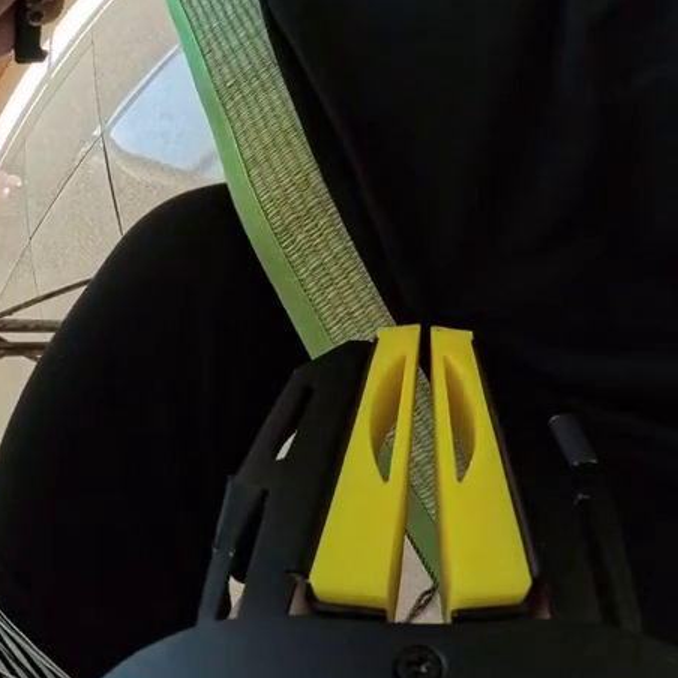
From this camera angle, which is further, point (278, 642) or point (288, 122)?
point (288, 122)

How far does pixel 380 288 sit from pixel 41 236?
1.45 m

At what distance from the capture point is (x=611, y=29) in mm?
120

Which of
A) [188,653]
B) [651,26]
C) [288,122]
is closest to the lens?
[188,653]

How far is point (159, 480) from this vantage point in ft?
0.60

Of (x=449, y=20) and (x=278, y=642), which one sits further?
(x=449, y=20)

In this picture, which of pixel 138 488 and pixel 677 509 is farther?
pixel 138 488

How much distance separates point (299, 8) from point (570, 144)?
0.496 feet

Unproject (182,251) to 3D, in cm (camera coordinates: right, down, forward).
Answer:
(-7.6, -4.1, 19.4)

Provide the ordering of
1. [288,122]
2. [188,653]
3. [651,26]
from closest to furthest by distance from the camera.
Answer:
[188,653], [651,26], [288,122]

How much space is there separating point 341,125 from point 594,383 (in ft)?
0.48

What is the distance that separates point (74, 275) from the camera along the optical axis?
3.503ft

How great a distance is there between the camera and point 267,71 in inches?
7.82

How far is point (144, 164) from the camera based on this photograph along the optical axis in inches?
38.41

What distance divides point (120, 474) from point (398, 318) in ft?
0.47

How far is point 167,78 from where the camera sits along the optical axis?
978mm

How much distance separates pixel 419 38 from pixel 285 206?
95mm

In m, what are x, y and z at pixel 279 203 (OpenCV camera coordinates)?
(-0.028, -0.060, 0.183)

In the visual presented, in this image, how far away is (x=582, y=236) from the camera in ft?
0.44

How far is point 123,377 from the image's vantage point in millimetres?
182

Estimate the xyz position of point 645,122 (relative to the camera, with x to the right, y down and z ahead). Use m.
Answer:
(0.114, -0.085, 0.120)

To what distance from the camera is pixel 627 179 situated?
0.410 ft

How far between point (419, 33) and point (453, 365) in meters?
0.15
